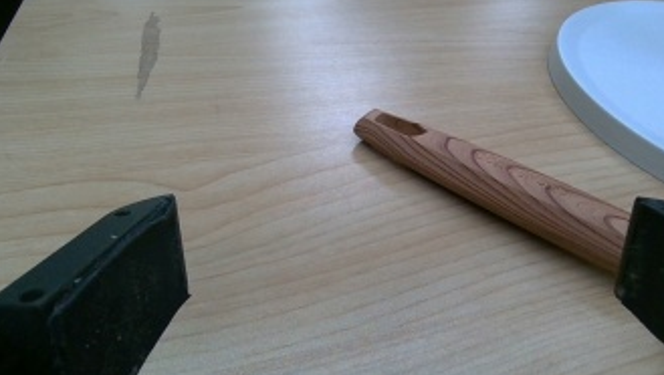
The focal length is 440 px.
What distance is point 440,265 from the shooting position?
0.143 metres

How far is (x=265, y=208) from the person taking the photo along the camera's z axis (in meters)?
0.159

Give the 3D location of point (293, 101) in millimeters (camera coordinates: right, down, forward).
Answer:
(-18, -40, 208)

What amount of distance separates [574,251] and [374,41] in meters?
0.167

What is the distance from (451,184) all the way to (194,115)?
115mm

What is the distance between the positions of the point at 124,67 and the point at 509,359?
21.6 centimetres

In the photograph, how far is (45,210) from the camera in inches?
6.14

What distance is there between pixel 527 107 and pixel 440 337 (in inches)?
5.39

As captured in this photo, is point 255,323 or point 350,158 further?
point 350,158

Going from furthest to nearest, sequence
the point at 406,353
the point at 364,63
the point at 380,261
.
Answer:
the point at 364,63, the point at 380,261, the point at 406,353

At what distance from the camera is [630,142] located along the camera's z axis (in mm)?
183

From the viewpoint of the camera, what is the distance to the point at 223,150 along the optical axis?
182 mm

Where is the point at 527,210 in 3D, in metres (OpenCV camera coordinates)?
(0.066, 0.008, 0.144)

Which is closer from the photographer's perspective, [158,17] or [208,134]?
[208,134]

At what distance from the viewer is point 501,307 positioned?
0.132 meters

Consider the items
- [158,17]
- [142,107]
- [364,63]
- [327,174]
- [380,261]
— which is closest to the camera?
[380,261]

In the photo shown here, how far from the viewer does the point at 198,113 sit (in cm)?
19.9

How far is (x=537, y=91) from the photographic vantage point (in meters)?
0.223

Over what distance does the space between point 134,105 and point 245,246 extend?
99 millimetres

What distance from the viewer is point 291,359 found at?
119 mm

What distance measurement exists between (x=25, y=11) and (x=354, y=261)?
255 mm

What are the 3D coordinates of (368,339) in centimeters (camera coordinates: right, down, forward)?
(1.1, 4.4, 12.4)

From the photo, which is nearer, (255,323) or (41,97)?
(255,323)
